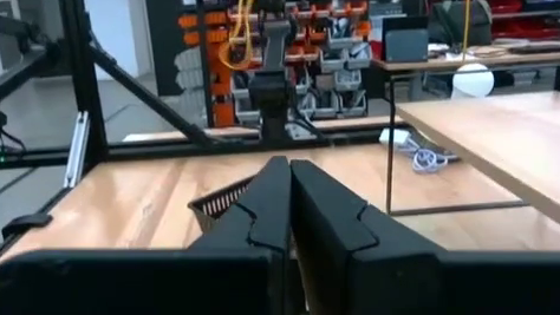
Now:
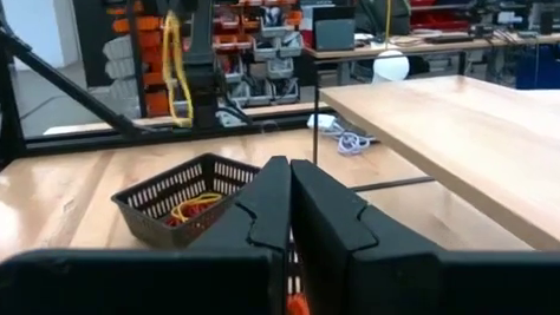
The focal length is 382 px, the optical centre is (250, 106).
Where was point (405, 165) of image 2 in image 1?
[491, 187]
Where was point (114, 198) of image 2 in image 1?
[190, 205]
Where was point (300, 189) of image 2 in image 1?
on the gripper
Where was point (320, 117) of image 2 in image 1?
[395, 132]
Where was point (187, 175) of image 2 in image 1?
hidden
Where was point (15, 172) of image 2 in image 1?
[100, 176]
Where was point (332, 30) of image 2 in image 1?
[403, 40]
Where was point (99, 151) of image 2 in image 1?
[174, 159]
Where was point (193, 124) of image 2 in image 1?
[262, 136]
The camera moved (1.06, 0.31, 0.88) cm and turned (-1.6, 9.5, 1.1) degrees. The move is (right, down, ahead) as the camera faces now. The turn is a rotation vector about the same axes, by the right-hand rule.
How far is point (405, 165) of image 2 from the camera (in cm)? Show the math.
In image 1: (491, 187)
Lens distortion: small
Corrected for the turn = (491, 187) rotated by (1.6, -9.5, -1.1) degrees = (410, 166)
Disparity in x = 410 - 405 = 5 px, too small to triangulate
Estimated depth ≈ 57.4 cm
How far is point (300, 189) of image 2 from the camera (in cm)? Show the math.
In image 1: it moves with the camera, so can't triangulate
Estimated depth ≈ 8.2 cm
